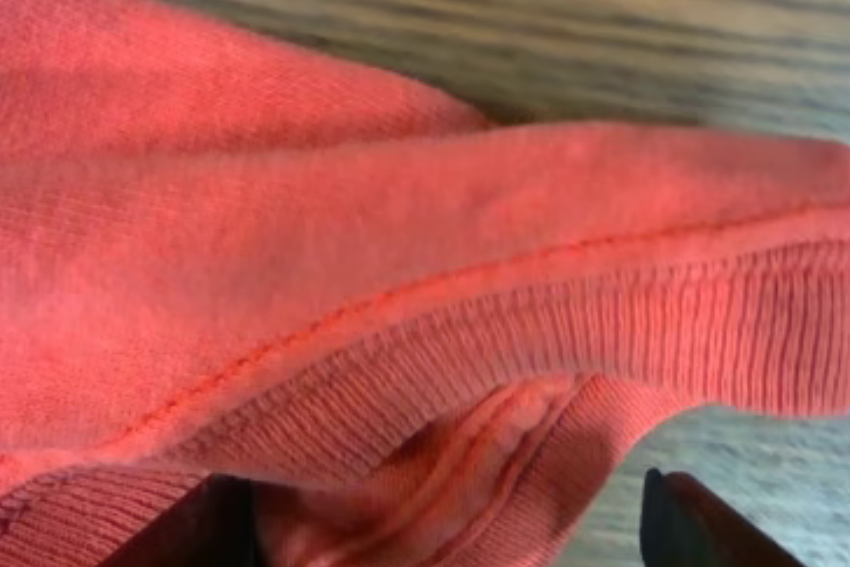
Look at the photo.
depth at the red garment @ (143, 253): 0.094 m.
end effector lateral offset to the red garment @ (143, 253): Left: 0.040 m.
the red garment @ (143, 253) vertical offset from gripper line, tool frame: Up: 0.029 m.
